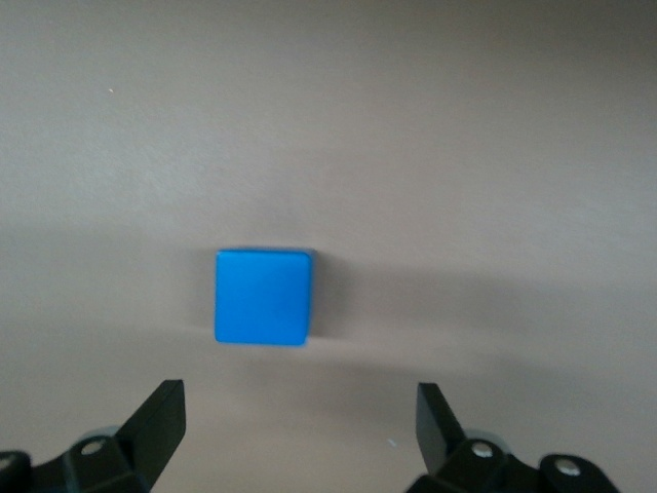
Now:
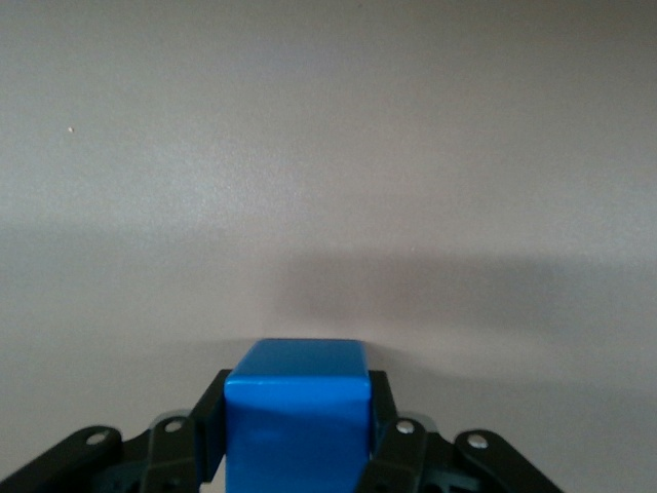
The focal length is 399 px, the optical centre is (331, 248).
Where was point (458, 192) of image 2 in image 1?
[384, 148]
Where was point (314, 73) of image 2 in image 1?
[289, 60]
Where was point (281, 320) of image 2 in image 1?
[259, 233]
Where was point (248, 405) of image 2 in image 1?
[238, 268]
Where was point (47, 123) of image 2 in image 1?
[92, 85]
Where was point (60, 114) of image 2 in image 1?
[102, 79]
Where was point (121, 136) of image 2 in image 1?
[148, 97]
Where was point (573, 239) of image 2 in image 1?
[460, 184]
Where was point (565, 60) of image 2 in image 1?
[458, 62]
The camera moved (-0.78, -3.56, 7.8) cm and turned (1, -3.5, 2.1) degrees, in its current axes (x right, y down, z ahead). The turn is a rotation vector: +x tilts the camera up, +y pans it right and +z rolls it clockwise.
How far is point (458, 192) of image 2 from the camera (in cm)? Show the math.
Match in image 1: (384, 148)
Lens distortion: small
Corrected for the turn = (384, 148) rotated by (-1, 3.5, -2.1) degrees = (405, 152)
Parallax in x = 405 - 458 = -53 px
Pixels from centre = 405 - 331 = 74 px
Depth = (focal length * move right - pixels from centre * move ahead) / parallax = (399 * (-0.78) - 74 * 7.8) / (-53) = (-311.22 - 577.2) / (-53) = -888.42 / (-53) = 16.8 cm
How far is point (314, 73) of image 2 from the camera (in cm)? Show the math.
Match in image 1: (289, 60)
Lens distortion: small
Corrected for the turn = (289, 60) rotated by (-1, 3.5, -2.1) degrees = (307, 71)
Parallax in x = 307 - 314 = -7 px, too small to triangulate
Estimated depth: about 17.3 cm
